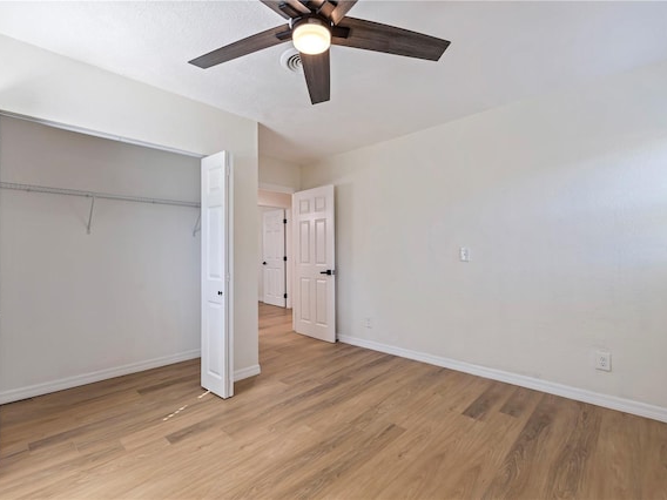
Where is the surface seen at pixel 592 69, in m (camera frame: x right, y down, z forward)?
(1.97, -1.37, 2.45)

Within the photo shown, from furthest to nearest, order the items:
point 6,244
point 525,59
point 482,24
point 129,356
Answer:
point 129,356 → point 6,244 → point 525,59 → point 482,24

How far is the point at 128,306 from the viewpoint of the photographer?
3396mm

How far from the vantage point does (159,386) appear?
3.01m

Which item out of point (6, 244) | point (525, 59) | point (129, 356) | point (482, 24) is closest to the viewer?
point (482, 24)

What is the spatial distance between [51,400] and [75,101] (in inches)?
96.1

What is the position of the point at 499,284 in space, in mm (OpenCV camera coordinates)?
(1623, 338, 3145)

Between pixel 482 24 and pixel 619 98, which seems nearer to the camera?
pixel 482 24

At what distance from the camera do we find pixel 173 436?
2.20 m

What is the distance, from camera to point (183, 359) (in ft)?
12.3

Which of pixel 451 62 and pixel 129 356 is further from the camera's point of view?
pixel 129 356

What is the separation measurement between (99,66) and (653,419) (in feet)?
15.9

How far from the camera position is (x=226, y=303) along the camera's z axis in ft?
9.06

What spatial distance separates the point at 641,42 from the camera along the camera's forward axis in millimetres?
2145

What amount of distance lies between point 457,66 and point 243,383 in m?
3.26

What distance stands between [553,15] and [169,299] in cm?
414

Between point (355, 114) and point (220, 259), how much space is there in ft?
6.29

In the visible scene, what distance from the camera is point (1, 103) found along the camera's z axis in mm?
2007

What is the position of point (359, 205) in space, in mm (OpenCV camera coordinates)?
(353, -591, 4306)

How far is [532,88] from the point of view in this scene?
273 centimetres

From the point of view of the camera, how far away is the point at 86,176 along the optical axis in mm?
3137

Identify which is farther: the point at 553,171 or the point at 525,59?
the point at 553,171

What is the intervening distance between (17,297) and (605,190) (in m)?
4.99
